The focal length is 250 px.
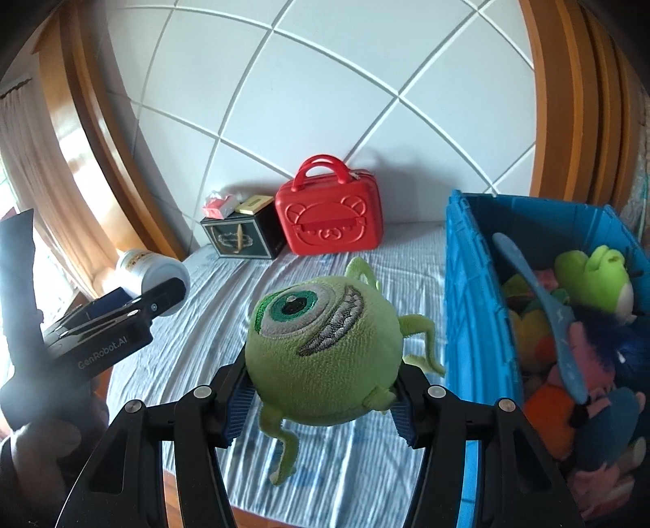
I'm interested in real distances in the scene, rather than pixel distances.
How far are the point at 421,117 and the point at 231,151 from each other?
2.082 feet

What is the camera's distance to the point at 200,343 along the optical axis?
662 mm

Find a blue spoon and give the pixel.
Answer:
(560, 326)

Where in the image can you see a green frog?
[593, 280]

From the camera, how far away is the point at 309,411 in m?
0.073

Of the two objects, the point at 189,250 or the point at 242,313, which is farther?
the point at 189,250

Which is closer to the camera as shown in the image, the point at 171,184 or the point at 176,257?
the point at 171,184

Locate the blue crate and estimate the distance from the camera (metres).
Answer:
(471,308), 0.240 metres

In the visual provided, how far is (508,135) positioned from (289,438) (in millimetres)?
899

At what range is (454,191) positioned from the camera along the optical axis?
0.355 m

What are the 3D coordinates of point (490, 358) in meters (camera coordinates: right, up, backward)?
(0.154, -0.073, -0.180)

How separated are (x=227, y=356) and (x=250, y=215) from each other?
429mm

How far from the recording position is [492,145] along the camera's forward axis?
564 mm

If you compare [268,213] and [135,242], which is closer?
[268,213]

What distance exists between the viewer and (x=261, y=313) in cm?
9.8

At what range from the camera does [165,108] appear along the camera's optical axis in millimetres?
644

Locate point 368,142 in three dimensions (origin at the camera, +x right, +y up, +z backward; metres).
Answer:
(0.147, 0.410, -0.674)

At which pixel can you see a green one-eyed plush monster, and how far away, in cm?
[320, 345], 7.7 cm

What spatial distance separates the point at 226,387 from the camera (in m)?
0.078

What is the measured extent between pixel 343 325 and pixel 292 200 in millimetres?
645

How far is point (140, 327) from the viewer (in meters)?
0.108
